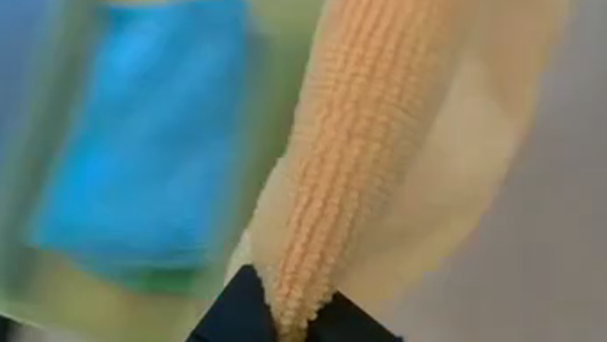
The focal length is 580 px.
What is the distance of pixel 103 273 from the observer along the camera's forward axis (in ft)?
1.029

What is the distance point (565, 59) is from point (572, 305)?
11.8 centimetres

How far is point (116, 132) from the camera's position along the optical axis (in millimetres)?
311

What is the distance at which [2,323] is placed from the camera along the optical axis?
40.5 cm

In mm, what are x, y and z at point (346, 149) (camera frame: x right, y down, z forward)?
(6, -3, 84)

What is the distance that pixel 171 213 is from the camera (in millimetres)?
281

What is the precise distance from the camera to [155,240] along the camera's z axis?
0.919 feet

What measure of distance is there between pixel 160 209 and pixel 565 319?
7.50 inches

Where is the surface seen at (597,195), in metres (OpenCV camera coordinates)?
(0.128, 0.011, 0.270)

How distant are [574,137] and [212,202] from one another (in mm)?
171

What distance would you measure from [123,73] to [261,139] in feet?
0.320

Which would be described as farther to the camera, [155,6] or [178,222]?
[155,6]

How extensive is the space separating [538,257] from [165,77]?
0.205m

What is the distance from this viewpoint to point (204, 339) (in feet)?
0.237

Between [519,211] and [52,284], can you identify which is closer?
[519,211]

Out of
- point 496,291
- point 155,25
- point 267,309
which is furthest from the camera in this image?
point 155,25

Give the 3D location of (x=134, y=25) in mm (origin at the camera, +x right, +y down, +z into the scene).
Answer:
(-100, -85, 331)

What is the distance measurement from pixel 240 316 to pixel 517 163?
23.9 centimetres

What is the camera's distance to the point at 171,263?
276 millimetres

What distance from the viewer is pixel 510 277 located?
27.4cm

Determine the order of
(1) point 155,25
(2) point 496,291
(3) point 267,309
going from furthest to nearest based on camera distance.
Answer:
(1) point 155,25
(2) point 496,291
(3) point 267,309

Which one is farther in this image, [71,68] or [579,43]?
[71,68]

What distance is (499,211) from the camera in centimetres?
28.5
